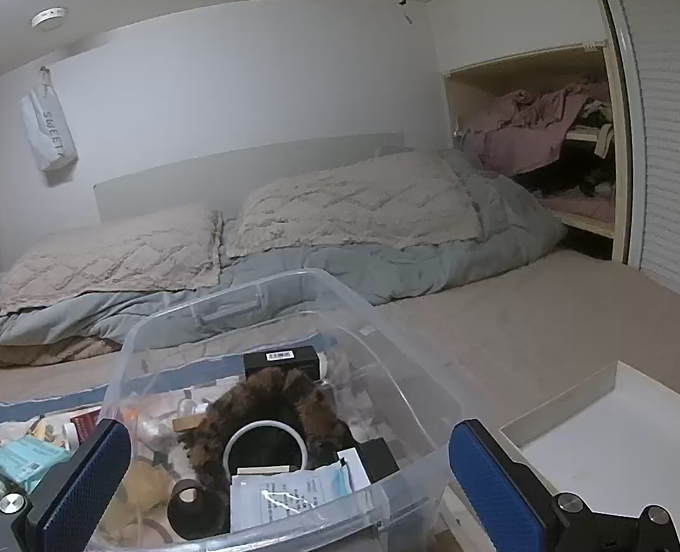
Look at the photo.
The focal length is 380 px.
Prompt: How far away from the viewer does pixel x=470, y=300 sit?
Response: 0.843 meters

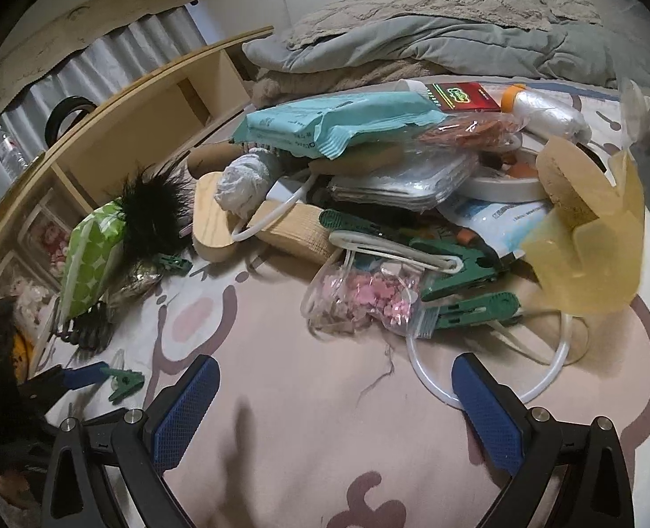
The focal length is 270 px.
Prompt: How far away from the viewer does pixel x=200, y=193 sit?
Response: 0.226 meters

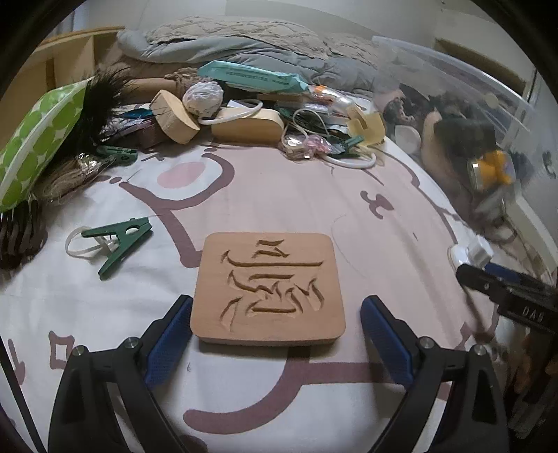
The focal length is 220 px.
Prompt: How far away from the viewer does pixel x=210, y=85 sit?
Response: 0.191 meters

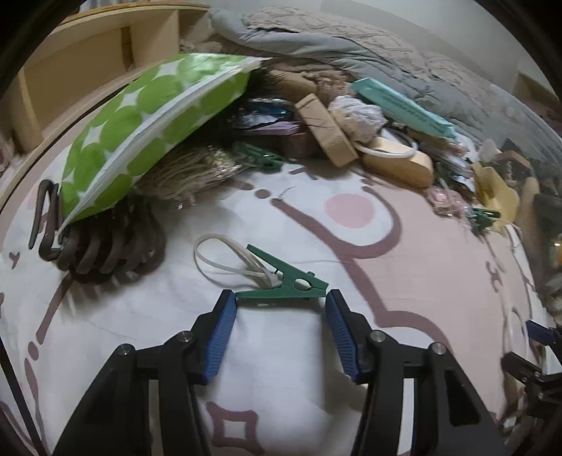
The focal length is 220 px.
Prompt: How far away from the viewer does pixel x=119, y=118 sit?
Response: 0.073 meters

